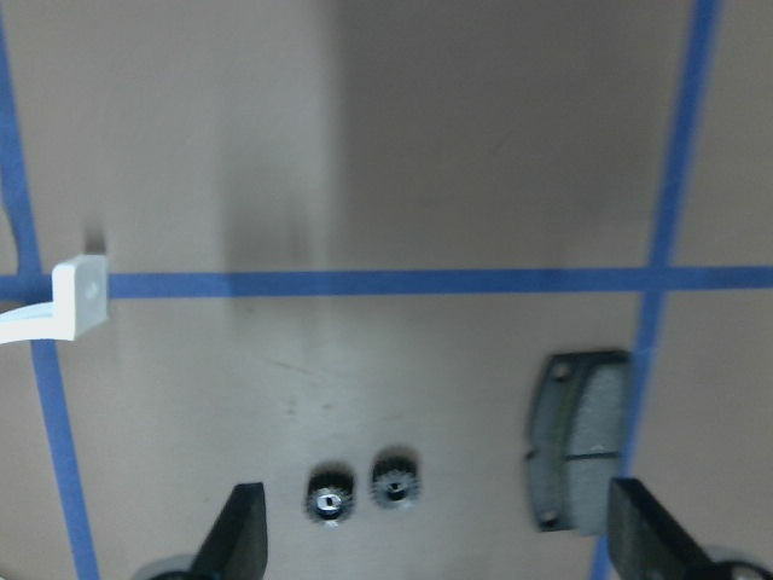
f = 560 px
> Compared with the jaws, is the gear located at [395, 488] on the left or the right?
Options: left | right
left
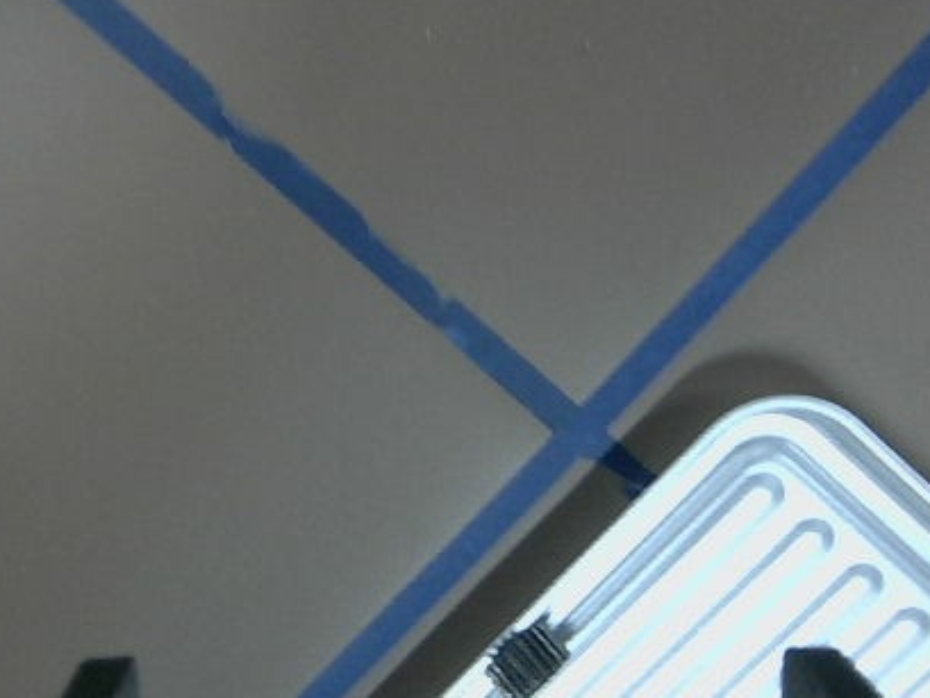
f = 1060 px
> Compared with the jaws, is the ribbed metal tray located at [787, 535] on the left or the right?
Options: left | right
right
